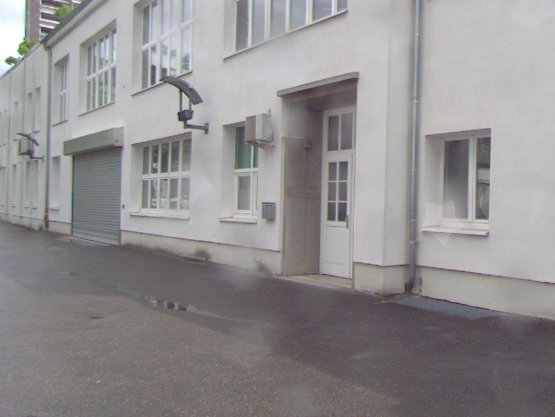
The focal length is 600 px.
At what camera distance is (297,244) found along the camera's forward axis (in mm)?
12160

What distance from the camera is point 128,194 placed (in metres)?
20.0

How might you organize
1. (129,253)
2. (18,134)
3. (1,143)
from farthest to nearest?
(1,143)
(18,134)
(129,253)

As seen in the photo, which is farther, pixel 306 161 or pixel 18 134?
pixel 18 134

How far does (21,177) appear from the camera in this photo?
1358 inches

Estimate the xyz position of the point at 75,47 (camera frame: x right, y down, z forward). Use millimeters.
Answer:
(-8018, -6247, 25599)

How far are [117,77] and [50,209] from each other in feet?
34.1

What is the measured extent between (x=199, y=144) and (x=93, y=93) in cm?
1063

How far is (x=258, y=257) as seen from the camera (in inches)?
502

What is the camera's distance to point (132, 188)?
20092 millimetres

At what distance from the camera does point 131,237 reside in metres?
19.7

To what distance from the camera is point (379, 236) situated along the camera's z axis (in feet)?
30.8

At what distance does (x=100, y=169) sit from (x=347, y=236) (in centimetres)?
1366

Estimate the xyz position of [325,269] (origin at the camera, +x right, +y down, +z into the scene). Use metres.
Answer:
(0.99, 1.18, 12.10)

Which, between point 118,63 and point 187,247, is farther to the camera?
point 118,63

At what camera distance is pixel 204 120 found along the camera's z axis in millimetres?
15025

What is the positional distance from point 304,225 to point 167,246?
6.12 metres

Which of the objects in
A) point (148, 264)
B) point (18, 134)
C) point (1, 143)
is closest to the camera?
point (148, 264)

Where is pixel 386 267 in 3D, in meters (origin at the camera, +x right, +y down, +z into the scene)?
(1.75, 0.91, 9.49)

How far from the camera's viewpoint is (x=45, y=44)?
29.9 meters

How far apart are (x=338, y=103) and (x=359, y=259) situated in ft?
11.1

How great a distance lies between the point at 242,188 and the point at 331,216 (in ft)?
11.1

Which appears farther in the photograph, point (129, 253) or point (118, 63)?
point (118, 63)
